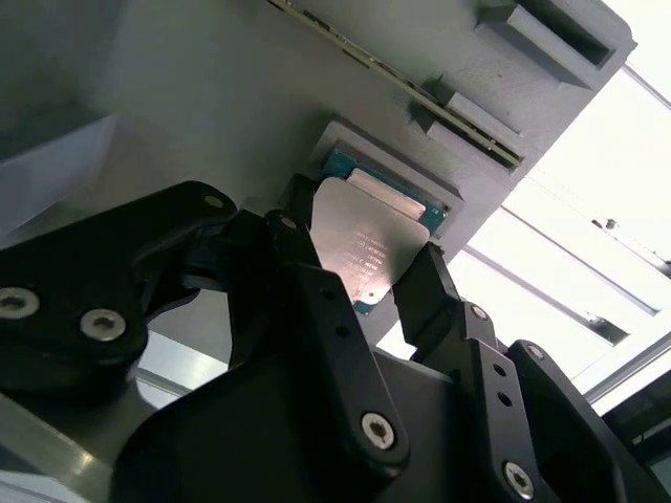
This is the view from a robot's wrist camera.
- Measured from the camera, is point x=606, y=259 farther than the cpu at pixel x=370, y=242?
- yes
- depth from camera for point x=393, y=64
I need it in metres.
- ~0.140 metres
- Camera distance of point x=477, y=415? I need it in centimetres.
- ~7.6 centimetres
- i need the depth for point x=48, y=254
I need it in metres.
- ~0.069 metres
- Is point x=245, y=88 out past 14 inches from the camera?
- no
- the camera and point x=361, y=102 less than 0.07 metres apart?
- no
